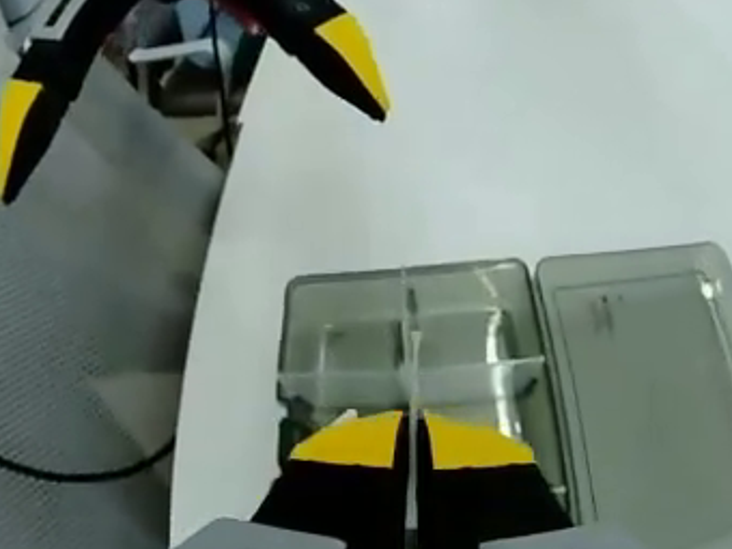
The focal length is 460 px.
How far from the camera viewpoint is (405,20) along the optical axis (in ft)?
1.372

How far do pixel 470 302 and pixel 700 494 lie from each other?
15.2 centimetres

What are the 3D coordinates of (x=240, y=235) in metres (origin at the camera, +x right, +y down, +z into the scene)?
(-0.085, -0.025, 0.299)

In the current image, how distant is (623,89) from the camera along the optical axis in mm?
312

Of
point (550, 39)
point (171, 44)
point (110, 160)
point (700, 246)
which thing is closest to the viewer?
point (700, 246)

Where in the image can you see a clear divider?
[405, 332]

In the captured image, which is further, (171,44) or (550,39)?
(171,44)

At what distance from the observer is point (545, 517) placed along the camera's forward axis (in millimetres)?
65

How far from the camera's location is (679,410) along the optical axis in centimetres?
16.9

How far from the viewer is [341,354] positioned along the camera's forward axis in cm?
24.2

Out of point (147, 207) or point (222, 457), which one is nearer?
point (222, 457)

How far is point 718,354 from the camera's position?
175mm

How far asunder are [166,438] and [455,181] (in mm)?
245

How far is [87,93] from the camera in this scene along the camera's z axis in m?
0.238

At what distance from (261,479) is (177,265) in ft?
0.496

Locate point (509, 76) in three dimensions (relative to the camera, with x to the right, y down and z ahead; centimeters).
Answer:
(11.9, -16.4, 34.1)

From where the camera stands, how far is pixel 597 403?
17.8cm

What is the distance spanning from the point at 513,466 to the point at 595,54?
0.394 m
